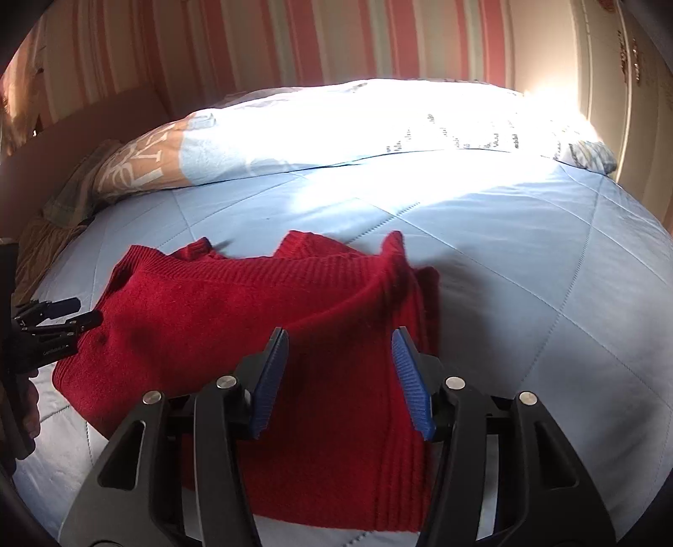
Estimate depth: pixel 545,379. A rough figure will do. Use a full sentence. The distance between the camera and pixel 545,379 comes out to 152 mm.
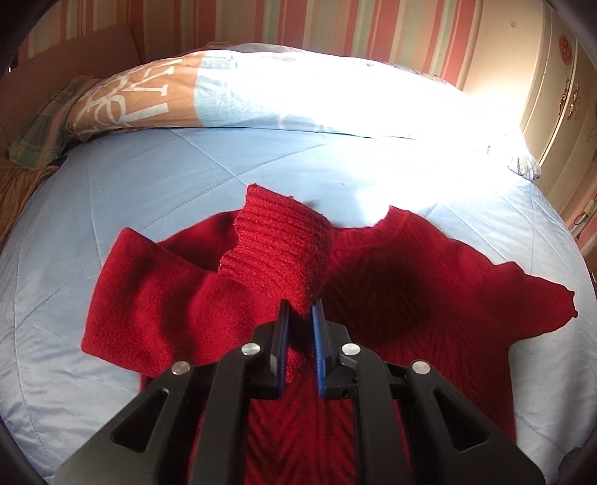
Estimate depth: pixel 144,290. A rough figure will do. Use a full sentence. The distance between the camera and pixel 144,290 comes out to 135 mm.
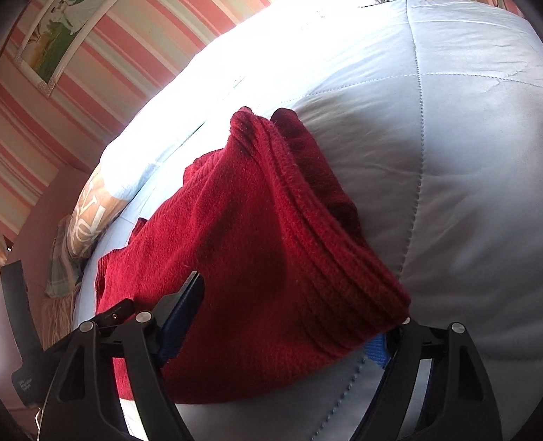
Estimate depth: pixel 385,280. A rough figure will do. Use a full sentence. The distance between the camera and pixel 385,280 comes out to 75 mm.
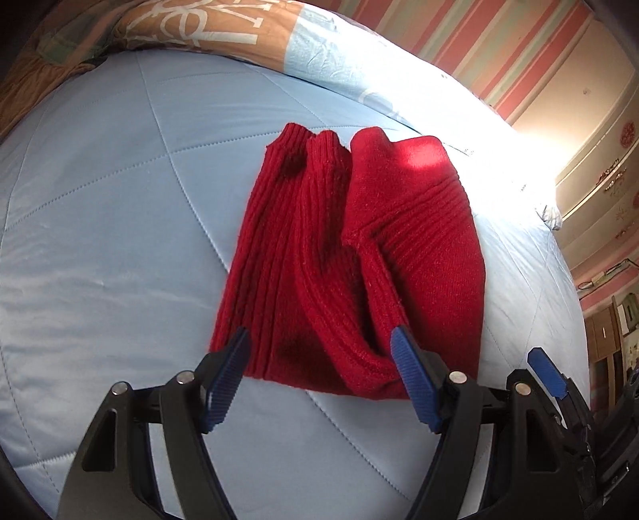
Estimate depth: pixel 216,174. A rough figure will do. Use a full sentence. The distance between the camera and pixel 216,174 comes out to 228 mm.
